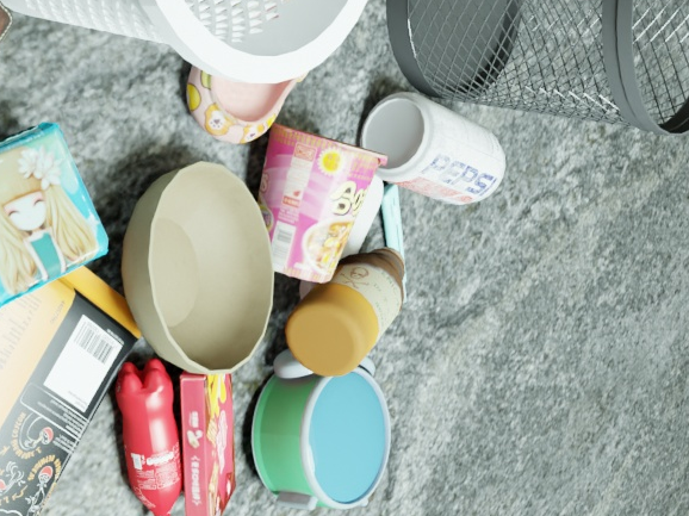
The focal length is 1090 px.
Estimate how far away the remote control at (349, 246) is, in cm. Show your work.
Edge pixels: (383, 183), (303, 296)
True size parallel to the image plane ~ 12.1 cm
Apparent size = sqrt((383 - 303)**2 + (296 - 183)**2) = 138 px
Depth = focal length * true size / apparent size = 1090 * 12.1 / 138 = 95.6 cm
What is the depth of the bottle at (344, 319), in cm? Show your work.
Edge pixels: (398, 253), (303, 365)
True size parallel to the image plane ~ 12.3 cm
Apparent size = sqrt((398 - 303)**2 + (365 - 253)**2) = 147 px
Depth = focal length * true size / apparent size = 1090 * 12.3 / 147 = 91.2 cm
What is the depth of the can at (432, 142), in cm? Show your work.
Edge pixels: (365, 118), (499, 185)
True size parallel to the image plane ~ 13.4 cm
Apparent size = sqrt((499 - 365)**2 + (185 - 118)**2) = 150 px
Depth = focal length * true size / apparent size = 1090 * 13.4 / 150 = 97.4 cm
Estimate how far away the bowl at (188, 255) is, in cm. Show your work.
Edge pixels: (198, 161), (198, 373)
True size parallel to the image plane ~ 15.4 cm
Apparent size = 373 - 161 = 212 px
Depth = focal length * true size / apparent size = 1090 * 15.4 / 212 = 79.2 cm
